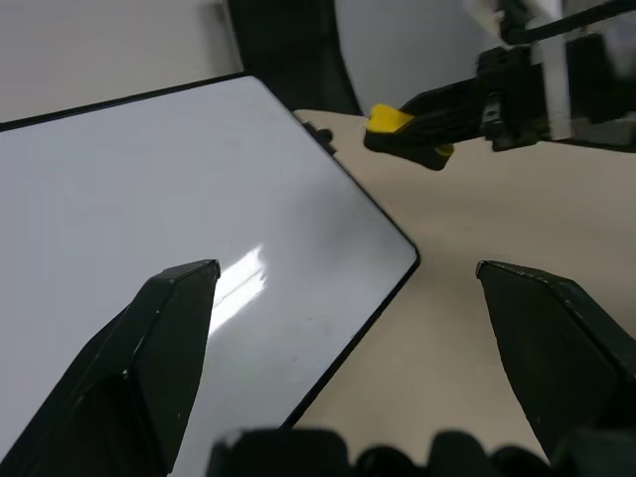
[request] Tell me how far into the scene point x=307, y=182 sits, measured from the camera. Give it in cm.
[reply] approx. 29.6 cm
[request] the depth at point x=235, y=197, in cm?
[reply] approx. 25.6 cm
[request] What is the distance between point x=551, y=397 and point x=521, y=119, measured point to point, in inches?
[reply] approx. 6.9 in
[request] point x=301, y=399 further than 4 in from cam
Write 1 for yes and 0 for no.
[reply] 1
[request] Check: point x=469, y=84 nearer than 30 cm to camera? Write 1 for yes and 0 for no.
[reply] 1
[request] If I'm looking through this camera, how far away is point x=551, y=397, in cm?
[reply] approx. 7.2 cm
